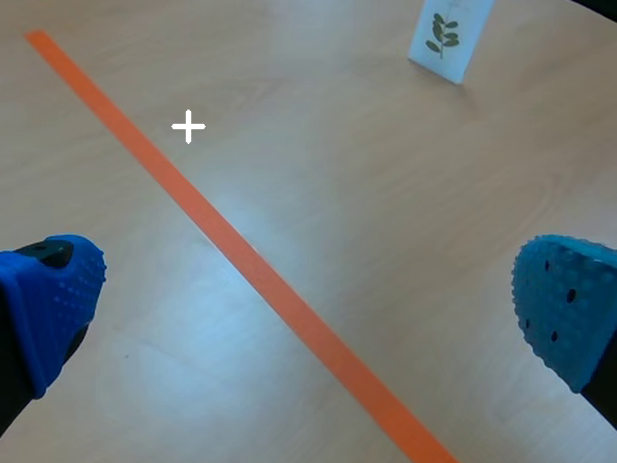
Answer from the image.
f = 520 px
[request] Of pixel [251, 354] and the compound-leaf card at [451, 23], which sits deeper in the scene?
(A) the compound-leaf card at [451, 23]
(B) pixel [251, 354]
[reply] A
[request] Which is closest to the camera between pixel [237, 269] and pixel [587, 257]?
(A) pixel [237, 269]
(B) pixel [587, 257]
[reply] B
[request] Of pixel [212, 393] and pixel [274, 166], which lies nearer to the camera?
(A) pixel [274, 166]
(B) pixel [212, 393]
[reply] B
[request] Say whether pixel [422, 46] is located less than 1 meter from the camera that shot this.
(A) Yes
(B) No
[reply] A
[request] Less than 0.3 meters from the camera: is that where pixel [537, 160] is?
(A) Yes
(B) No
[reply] B
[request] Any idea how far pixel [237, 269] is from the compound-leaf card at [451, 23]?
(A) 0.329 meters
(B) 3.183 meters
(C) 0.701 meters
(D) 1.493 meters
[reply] A
